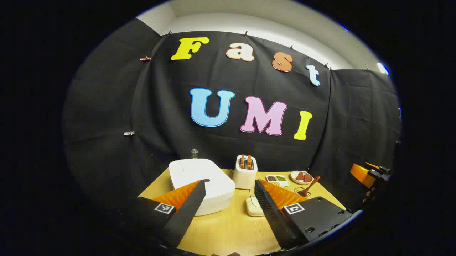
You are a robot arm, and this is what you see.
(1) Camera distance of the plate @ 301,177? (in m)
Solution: 0.676
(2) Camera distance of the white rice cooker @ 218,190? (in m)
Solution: 0.337
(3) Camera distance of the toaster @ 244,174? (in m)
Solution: 0.568
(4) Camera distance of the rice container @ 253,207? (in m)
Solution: 0.407
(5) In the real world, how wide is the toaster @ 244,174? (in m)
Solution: 0.127
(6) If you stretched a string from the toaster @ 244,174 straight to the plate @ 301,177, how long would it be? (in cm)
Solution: 50.6
